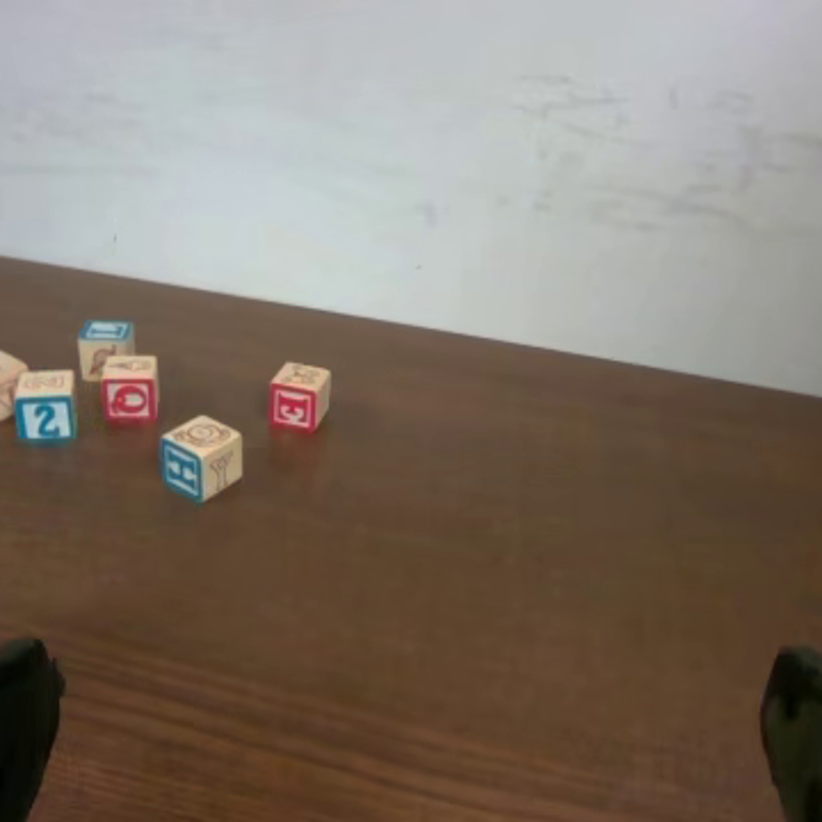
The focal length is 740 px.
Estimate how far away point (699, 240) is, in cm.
56.3
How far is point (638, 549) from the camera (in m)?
0.405
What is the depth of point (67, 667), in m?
0.294
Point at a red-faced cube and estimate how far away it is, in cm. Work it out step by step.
Pixel: (304, 380)
Edges: (300, 364), (300, 430)
Apparent size = 430 − 364 = 66 px
True size ≈ 4.2 cm
Depth = focal length × true size / apparent size = 740 × 4.2 / 66 = 47.1 cm
